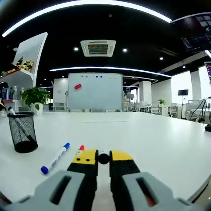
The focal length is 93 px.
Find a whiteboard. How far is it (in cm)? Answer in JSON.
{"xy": [95, 91], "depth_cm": 143.1}
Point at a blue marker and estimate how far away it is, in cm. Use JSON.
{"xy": [55, 158], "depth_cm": 14.5}
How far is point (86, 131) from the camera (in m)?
0.387
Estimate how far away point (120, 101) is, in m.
1.469
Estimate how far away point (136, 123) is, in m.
0.515
